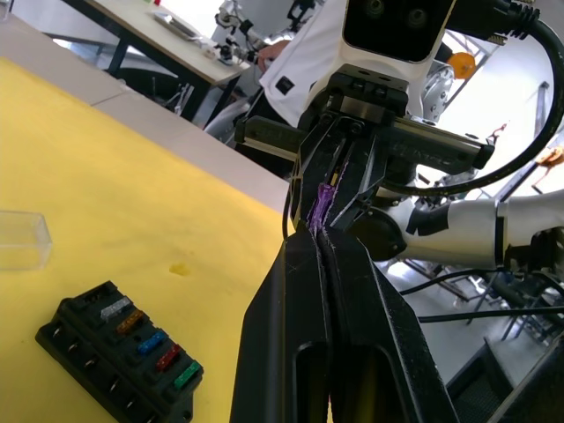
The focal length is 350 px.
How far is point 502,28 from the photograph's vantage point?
0.143 meters

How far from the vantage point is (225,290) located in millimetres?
335

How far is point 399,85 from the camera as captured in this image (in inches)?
6.44

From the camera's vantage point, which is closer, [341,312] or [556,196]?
[341,312]

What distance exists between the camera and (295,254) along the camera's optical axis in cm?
7.7

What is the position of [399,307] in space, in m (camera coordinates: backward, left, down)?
(-0.065, -0.022, 0.018)

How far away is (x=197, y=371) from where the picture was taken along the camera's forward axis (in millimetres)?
211

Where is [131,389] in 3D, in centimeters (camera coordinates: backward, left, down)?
(-19.0, 8.2, 9.9)

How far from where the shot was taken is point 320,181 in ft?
0.416

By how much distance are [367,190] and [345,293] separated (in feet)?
0.234

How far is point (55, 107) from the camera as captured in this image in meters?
0.430

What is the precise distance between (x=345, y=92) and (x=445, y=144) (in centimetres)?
5.1

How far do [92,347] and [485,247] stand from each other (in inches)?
12.66

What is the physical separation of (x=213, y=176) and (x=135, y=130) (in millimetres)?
141

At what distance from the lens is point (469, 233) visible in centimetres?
32.2

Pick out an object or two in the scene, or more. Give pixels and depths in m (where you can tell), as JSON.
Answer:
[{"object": "clear cover", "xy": [22, 241]}, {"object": "fuse box", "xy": [119, 352], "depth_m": 0.194}]

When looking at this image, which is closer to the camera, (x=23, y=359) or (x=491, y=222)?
(x=23, y=359)

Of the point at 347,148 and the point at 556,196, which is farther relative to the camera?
the point at 556,196
